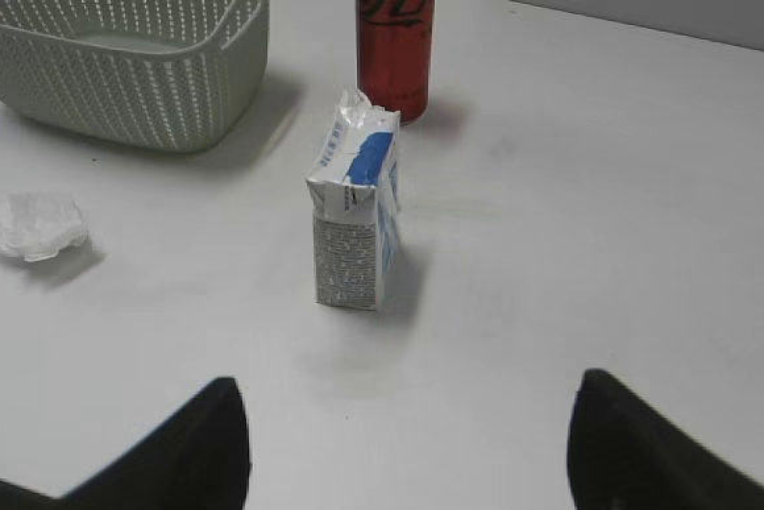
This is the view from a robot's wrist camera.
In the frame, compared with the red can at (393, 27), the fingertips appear lower.
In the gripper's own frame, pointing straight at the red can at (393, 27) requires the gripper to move up.
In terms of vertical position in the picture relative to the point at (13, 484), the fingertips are further up.
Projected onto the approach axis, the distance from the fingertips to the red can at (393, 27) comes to 14.6 inches.
